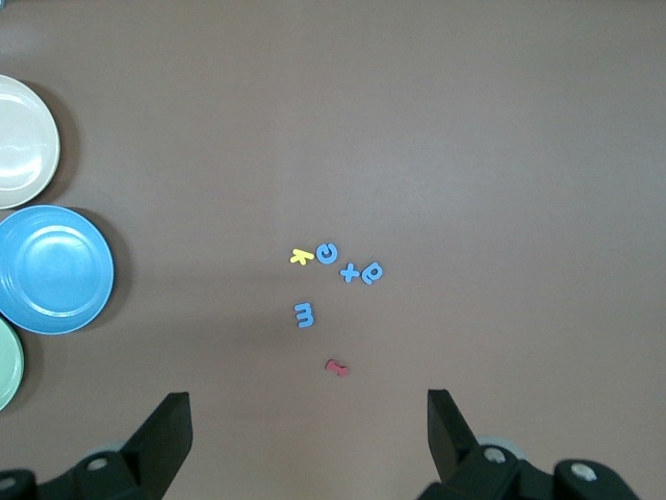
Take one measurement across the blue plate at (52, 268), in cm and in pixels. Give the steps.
Real size ≈ 19.8 cm
Opposite edges: (57, 206), (57, 334)
Apparent size = 334 − 206 = 128 px
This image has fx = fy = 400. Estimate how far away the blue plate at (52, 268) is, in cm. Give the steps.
Depth = focal length × real size / apparent size = 400 × 19.8 / 128 = 61.9 cm
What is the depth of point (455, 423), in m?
0.121
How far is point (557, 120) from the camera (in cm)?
60.6
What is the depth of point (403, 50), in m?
0.600
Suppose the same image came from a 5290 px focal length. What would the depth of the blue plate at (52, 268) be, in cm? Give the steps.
Depth = focal length × real size / apparent size = 5290 × 19.8 / 128 = 818.3 cm
